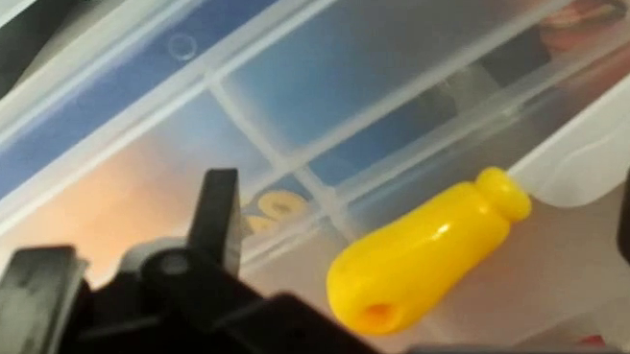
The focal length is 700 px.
Query: Estimate the distance that separates the surface at [246, 324] and the surface at [569, 53]. A rough figure will do.
Result: About 106 millimetres
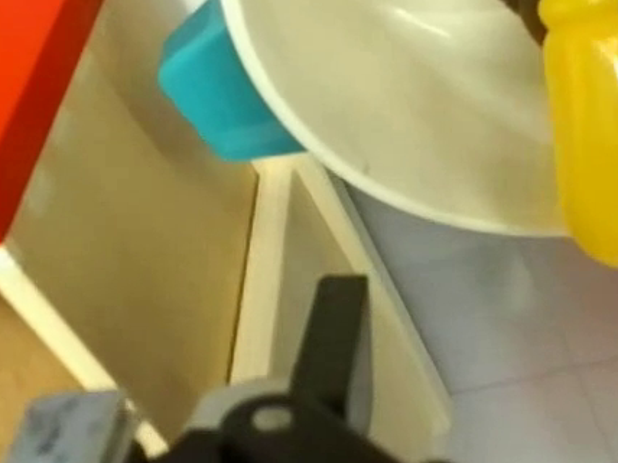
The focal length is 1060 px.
Query: Estimate the distance that separates the surface at [526, 172] and the surface at [595, 36]. A rough figure will do.
Result: About 48 millimetres
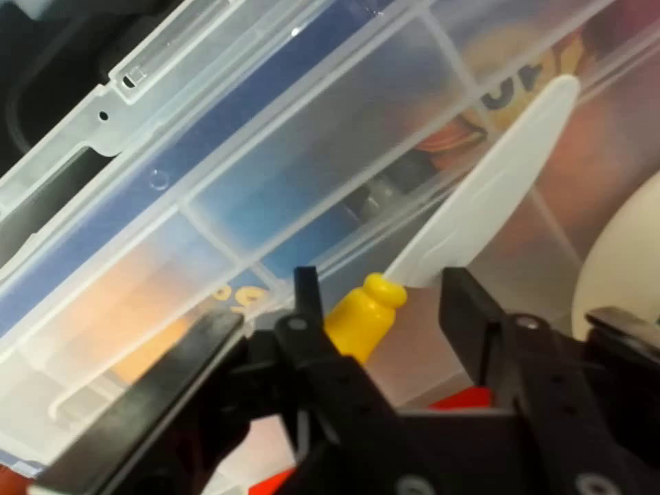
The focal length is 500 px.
Query: Estimate the distance that separates the surface at [3, 439] and the surface at [367, 252]. A rough figure will do.
Result: About 164 millimetres
